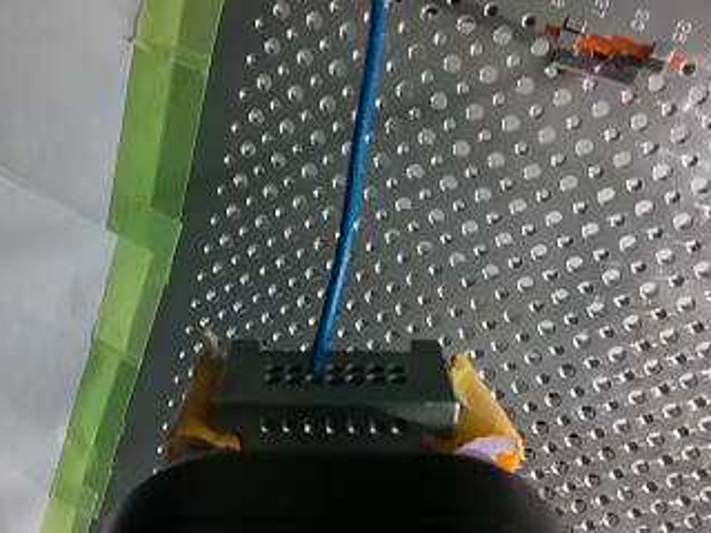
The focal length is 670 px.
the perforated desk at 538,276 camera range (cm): 38
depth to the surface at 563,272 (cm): 38
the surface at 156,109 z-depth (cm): 41
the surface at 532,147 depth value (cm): 36
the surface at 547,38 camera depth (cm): 35
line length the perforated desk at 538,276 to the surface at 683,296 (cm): 7
